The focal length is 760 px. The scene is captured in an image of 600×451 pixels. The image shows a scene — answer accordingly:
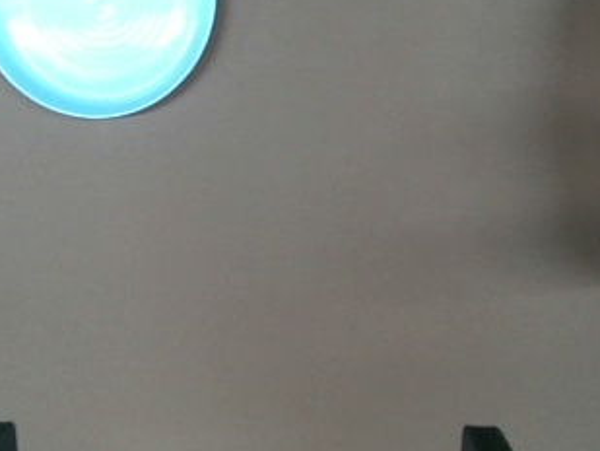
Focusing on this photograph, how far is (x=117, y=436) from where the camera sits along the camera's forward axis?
643 mm

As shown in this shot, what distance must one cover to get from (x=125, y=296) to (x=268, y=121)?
0.186 m

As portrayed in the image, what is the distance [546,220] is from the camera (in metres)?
0.598

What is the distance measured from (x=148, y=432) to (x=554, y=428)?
13.31 inches

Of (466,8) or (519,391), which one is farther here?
(519,391)

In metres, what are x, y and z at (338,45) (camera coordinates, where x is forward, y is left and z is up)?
(0.572, -0.030, 0.138)

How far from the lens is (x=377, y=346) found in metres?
0.622

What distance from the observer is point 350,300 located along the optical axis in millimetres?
614

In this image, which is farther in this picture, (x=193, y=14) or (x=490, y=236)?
(x=490, y=236)

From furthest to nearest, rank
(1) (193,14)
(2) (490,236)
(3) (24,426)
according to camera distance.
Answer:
(3) (24,426)
(2) (490,236)
(1) (193,14)

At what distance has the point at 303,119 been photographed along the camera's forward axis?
1.918ft

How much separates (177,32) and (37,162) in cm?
15.4

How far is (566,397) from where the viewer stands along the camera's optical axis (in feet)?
2.061

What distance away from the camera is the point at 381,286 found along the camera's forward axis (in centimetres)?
61.1

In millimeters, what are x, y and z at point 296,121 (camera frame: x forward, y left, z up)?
(585, 3, 82)

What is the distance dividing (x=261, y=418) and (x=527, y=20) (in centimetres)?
38.4

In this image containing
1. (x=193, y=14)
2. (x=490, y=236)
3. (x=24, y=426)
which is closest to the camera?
(x=193, y=14)

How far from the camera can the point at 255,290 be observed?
24.18 inches

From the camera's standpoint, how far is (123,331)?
623 mm

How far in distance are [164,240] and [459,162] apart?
0.242 meters

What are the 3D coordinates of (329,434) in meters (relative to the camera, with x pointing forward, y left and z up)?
(0.639, -0.024, -0.173)
